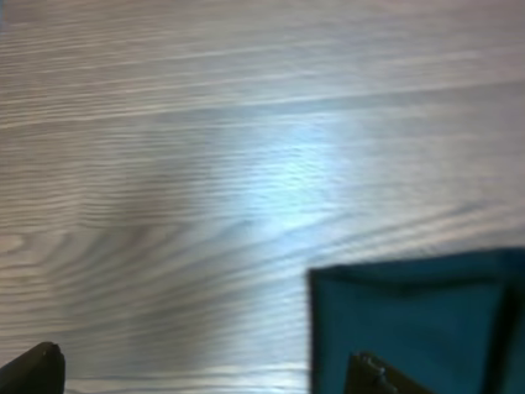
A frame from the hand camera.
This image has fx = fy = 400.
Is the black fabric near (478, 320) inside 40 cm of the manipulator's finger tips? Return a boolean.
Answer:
true
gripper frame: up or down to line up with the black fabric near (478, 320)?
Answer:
down
